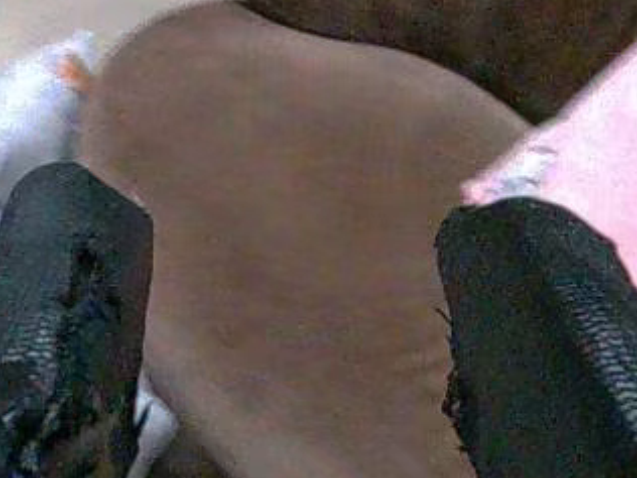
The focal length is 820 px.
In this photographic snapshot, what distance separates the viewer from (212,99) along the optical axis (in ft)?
2.606

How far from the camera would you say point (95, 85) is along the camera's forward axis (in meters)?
0.836

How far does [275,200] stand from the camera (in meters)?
0.707

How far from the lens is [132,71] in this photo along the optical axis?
0.836 meters

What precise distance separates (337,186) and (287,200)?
5.3cm

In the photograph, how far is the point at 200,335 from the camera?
1.991 feet

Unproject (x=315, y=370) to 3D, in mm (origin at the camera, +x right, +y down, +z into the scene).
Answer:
(-3, 92, 599)

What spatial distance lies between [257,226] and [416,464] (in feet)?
0.736

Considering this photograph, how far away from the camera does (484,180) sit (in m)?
0.743

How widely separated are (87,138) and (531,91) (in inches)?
18.87

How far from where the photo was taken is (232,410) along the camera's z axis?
22.62 inches

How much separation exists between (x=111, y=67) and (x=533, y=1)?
1.500 ft

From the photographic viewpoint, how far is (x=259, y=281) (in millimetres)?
644

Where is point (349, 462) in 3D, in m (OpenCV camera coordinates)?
(0.019, 0.145, 0.561)

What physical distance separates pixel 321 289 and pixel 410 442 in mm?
132

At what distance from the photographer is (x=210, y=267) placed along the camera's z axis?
0.649 metres

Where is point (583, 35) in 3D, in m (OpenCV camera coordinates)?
(0.271, -0.209, 0.856)

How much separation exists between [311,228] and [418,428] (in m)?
0.186
